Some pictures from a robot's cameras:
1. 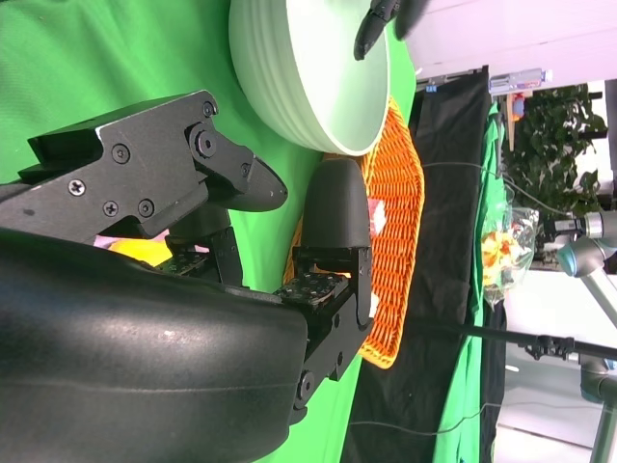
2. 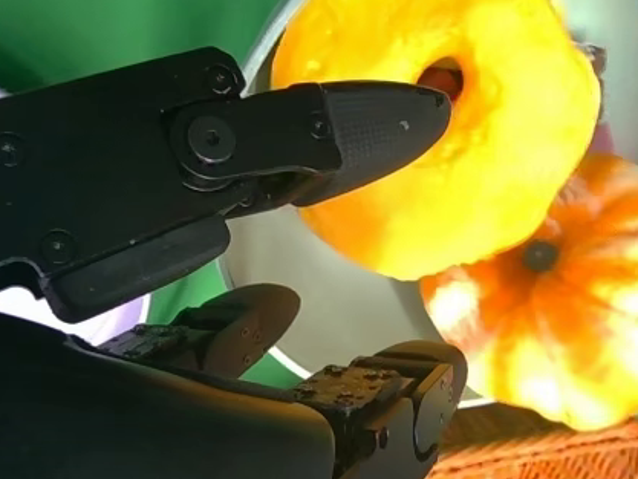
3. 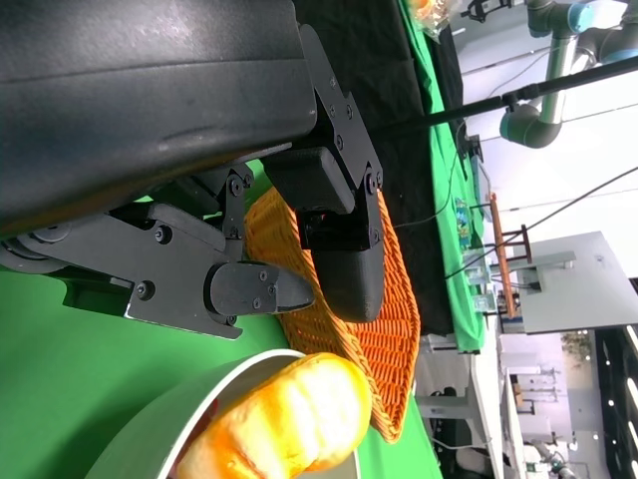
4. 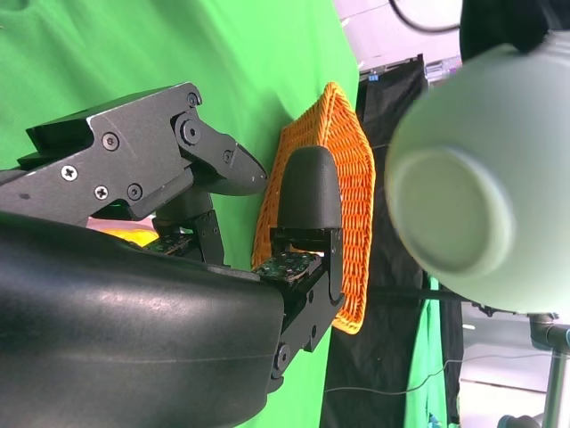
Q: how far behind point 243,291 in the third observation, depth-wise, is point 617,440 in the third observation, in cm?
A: The depth offset of point 617,440 in the third observation relative to point 243,291 in the third observation is 489.3 cm.
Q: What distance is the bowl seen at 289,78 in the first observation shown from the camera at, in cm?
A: The bowl seen at 289,78 in the first observation shown sits 25.6 cm from the camera.
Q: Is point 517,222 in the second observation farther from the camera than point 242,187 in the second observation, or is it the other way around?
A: Of the pair point 517,222 in the second observation and point 242,187 in the second observation, the one farther out is point 517,222 in the second observation.
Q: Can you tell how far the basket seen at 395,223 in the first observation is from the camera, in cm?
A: The estimated depth of the basket seen at 395,223 in the first observation from the camera is 54.1 cm.
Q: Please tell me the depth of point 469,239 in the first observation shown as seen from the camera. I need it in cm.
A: The depth of point 469,239 in the first observation shown is 96.8 cm.
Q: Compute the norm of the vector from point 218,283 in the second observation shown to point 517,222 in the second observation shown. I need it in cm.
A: The real-world distance between point 218,283 in the second observation shown and point 517,222 in the second observation shown is approximately 15.6 cm.
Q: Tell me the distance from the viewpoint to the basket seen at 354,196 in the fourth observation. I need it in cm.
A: Looking through the camera, the basket seen at 354,196 in the fourth observation is about 54.8 cm away.
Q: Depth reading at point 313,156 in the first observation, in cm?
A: The depth at point 313,156 in the first observation is 44.0 cm.
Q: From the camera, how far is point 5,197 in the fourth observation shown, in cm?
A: From the look of it, point 5,197 in the fourth observation shown is 7.1 cm from the camera.
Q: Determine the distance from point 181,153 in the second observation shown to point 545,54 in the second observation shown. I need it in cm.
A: distance from point 181,153 in the second observation shown to point 545,54 in the second observation shown is roughly 14.0 cm
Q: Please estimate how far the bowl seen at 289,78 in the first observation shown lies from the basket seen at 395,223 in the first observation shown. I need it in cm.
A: Measured in 3D, the distance from the bowl seen at 289,78 in the first observation shown to the basket seen at 395,223 in the first observation shown is 32.9 cm.
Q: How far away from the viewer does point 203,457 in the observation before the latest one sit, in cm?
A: Point 203,457 in the observation before the latest one is at a depth of 18.0 cm.
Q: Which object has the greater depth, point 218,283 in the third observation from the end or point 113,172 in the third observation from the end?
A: Comparing point 113,172 in the third observation from the end and point 218,283 in the third observation from the end, the more distant object is point 218,283 in the third observation from the end.
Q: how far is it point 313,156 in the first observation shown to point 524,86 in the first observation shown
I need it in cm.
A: distance from point 313,156 in the first observation shown to point 524,86 in the first observation shown is roughly 108.9 cm
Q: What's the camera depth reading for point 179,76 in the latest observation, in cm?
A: The depth at point 179,76 in the latest observation is 31.1 cm.
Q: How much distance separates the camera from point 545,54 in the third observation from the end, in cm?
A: The range from the camera to point 545,54 in the third observation from the end is 18.2 cm.
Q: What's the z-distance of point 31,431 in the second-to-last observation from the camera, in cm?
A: Point 31,431 in the second-to-last observation appears at a camera distance of 18.6 cm.
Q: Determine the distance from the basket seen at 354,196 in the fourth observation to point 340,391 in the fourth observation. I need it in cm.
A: The distance of the basket seen at 354,196 in the fourth observation from point 340,391 in the fourth observation is about 53.7 cm.
